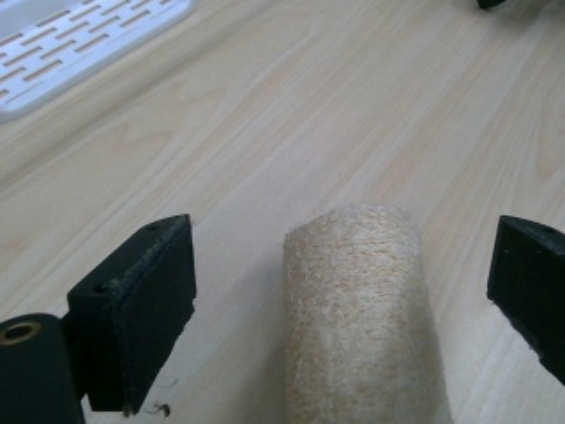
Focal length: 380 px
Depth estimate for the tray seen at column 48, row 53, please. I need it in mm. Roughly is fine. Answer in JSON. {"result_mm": 227}
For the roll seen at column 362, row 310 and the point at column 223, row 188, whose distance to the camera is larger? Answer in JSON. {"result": "point at column 223, row 188"}
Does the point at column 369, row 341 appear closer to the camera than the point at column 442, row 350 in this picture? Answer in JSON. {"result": true}
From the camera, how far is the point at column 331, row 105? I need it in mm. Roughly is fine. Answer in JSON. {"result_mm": 211}
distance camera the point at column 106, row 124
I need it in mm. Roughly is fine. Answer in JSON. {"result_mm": 202}
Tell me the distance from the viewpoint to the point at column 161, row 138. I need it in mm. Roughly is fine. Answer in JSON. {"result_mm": 197}
